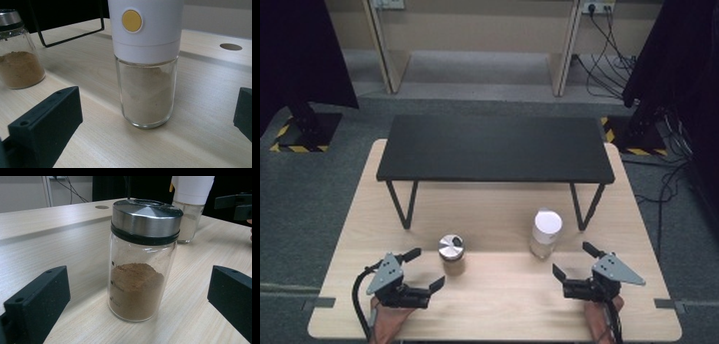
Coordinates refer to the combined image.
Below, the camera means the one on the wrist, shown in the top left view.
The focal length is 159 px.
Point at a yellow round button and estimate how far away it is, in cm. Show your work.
Position in the image: (131, 21)
Endpoints: (131, 9), (131, 31)
Size in pixels = 31 - 9 = 22 px
True size ≈ 1.6 cm
Depth = focal length · true size / size in pixels = 159 · 1.6 / 22 = 11.6 cm
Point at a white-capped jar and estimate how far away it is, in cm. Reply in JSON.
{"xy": [145, 58], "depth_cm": 13.6}
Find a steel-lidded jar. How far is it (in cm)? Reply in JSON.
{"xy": [13, 50], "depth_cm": 23.4}
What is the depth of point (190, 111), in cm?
20.7
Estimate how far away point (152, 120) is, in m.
0.175
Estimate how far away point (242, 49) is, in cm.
38.4
